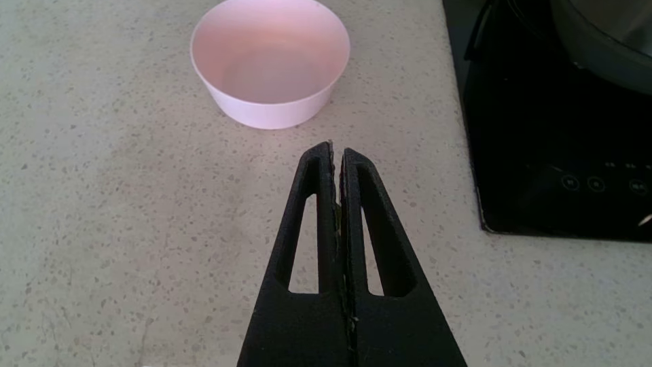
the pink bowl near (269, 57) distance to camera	38.5 centimetres.
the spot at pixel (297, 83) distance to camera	37.3 centimetres.
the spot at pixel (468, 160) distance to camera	35.6 centimetres.
